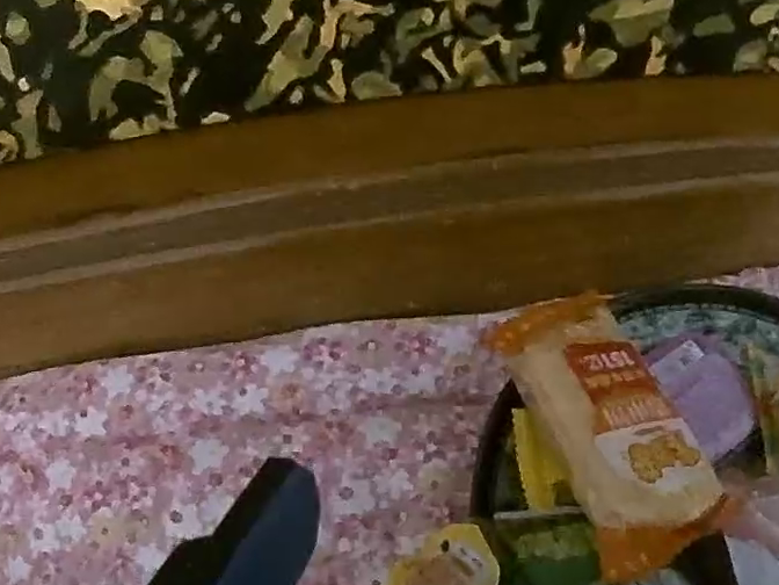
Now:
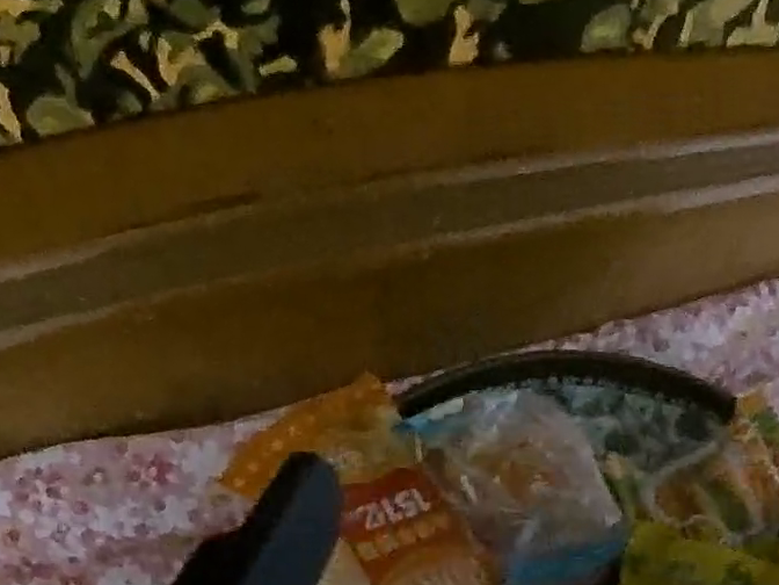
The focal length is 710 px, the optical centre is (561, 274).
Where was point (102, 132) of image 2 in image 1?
[405, 100]
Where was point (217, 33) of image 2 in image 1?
[496, 41]
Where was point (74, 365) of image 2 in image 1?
[378, 255]
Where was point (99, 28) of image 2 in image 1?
[416, 30]
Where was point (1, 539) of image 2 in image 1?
[280, 391]
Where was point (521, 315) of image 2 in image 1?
[686, 253]
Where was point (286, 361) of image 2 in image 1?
[525, 269]
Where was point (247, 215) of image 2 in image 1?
[516, 161]
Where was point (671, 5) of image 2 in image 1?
out of view
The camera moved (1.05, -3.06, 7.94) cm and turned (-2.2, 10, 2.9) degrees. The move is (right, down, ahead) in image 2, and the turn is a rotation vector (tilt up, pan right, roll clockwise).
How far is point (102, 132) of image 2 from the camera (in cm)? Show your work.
In image 1: (405, 100)
Lens distortion: too large to triangulate
Estimated depth ≈ 13.7 cm
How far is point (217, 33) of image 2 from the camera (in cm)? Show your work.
In image 1: (496, 41)
Lens distortion: too large to triangulate
Estimated depth ≈ 13.5 cm
